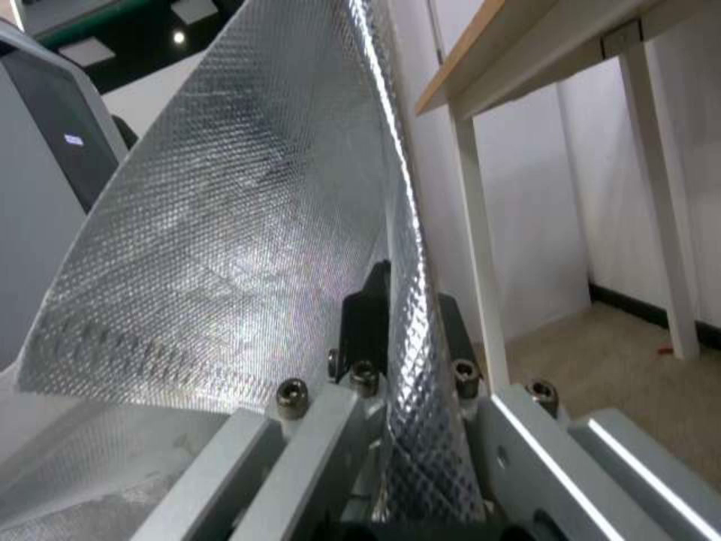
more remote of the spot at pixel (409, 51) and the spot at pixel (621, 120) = spot at pixel (409, 51)
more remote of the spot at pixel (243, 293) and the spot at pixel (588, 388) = spot at pixel (588, 388)
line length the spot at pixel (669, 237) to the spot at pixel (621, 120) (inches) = 12.3
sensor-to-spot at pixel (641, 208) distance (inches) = 43.7
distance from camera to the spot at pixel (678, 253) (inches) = 38.5
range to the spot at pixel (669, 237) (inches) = 38.1
